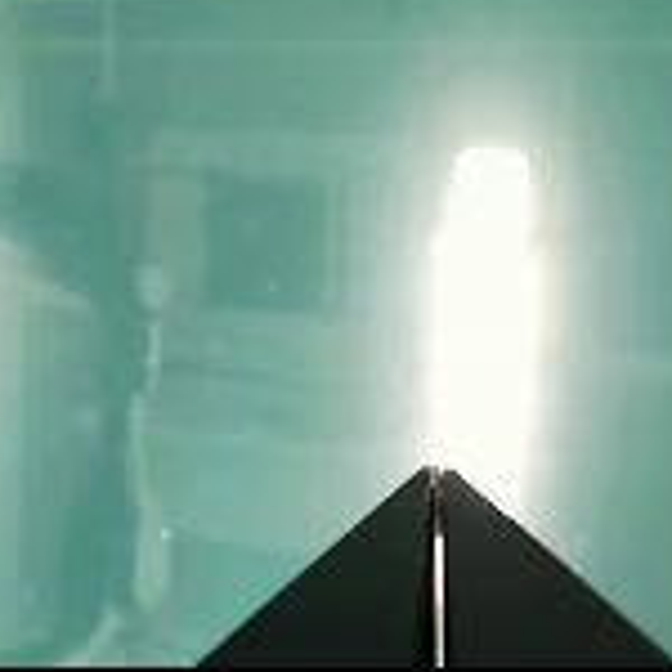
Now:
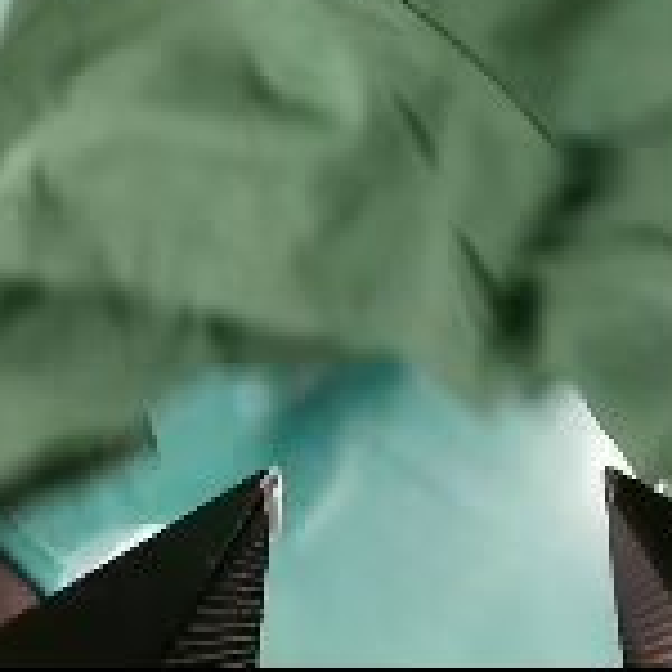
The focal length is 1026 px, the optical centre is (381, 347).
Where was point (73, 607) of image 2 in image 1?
on the gripper
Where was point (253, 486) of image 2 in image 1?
on the gripper
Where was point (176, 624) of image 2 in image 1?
on the gripper
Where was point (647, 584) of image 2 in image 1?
on the gripper
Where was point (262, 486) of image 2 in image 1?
on the gripper
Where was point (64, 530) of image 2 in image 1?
out of view
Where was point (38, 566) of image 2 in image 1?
out of view
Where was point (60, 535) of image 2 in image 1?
out of view
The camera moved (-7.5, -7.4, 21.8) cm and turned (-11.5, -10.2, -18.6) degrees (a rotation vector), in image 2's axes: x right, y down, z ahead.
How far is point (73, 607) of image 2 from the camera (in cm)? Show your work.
Match in image 1: it moves with the camera, so can't triangulate
Depth ~ 11.4 cm
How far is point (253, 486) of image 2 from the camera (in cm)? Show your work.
Match in image 1: it moves with the camera, so can't triangulate
Depth ~ 15.7 cm
